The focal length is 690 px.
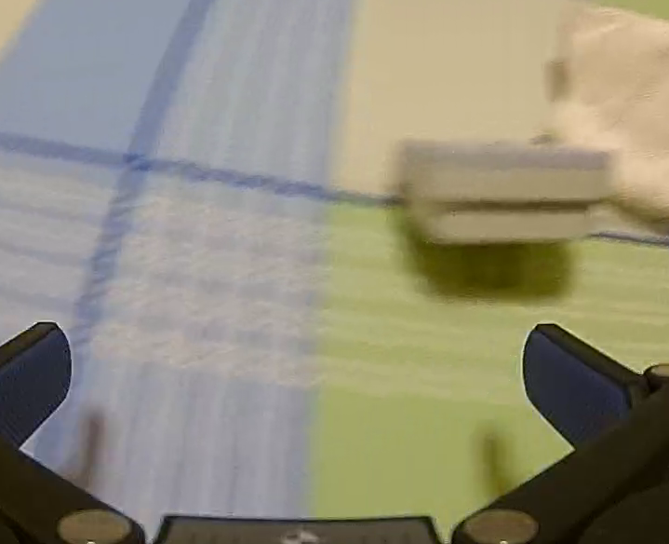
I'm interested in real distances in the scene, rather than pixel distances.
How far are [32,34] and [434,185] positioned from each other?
0.193 metres

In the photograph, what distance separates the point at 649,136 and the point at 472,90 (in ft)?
0.268

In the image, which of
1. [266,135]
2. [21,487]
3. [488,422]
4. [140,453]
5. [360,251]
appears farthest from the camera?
[266,135]

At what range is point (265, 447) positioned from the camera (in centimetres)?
19.0

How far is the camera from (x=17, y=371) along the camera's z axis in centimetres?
11.1

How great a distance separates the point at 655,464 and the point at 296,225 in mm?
172

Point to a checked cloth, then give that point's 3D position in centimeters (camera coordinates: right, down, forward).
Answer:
[222, 55], at (-4.7, -9.1, 28.2)

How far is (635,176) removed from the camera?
256mm

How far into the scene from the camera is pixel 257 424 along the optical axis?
19.3 centimetres

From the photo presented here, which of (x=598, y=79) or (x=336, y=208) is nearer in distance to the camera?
(x=336, y=208)

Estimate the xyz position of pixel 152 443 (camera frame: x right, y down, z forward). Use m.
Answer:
(-0.049, 0.048, 0.183)

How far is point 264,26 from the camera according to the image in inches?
11.78

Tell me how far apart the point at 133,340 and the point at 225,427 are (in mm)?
39

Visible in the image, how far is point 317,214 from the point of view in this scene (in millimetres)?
242

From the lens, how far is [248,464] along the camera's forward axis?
0.186 meters

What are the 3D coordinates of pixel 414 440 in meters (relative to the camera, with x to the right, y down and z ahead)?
(0.023, 0.049, 0.198)

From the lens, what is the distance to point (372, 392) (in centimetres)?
20.5

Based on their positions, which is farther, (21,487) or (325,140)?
(325,140)
